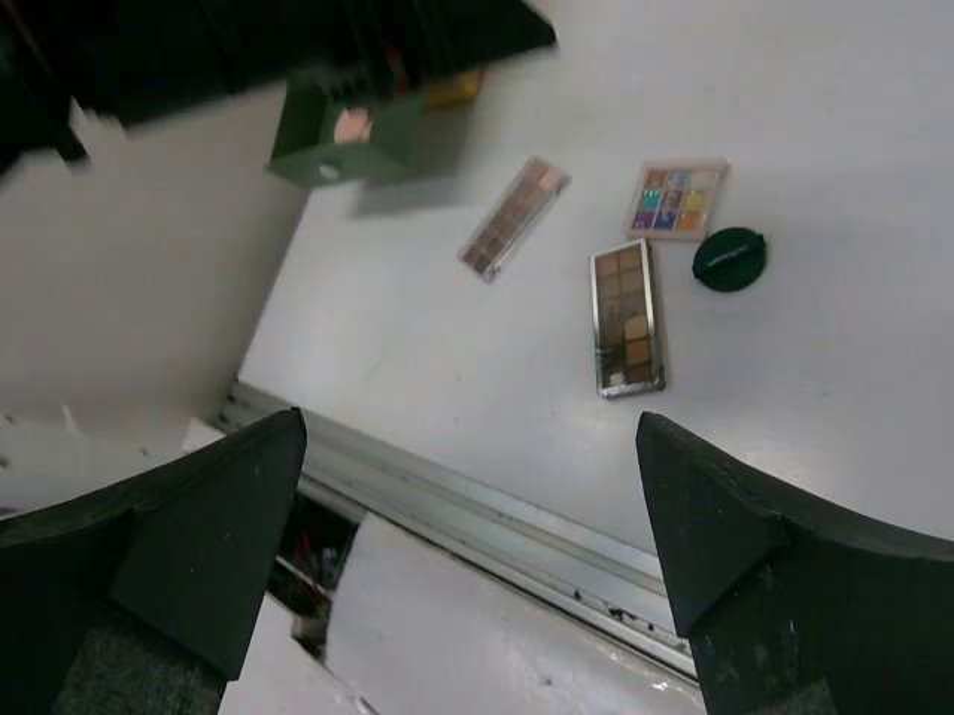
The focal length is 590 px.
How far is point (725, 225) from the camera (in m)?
0.452
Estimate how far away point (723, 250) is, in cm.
43.8
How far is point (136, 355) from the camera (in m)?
0.753
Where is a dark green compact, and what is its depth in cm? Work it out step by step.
Pixel: (731, 259)
Edges: (693, 259), (766, 259)
Apparent size = 766 - 693 = 73 px
Actual size: about 5.2 cm
Depth = focal length * actual size / apparent size = 590 * 5.2 / 73 = 42.0 cm
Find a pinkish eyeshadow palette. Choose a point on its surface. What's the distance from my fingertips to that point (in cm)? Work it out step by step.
Where the fingertips would meet: pixel (467, 428), depth: about 14.9 cm
Pinkish eyeshadow palette: pixel (677, 192), depth: about 48.1 cm
Ahead = object depth - fingertip depth = 48.1 - 14.9 = 33.2 cm
Right of the fingertips: about 16.0 cm
Down from the fingertips: about -15.2 cm
Straight-line distance = sqrt(ahead^2 + right^2 + down^2) = sqrt(33.2^2 + 16.0^2 + (-15.2)^2) = 39.9 cm
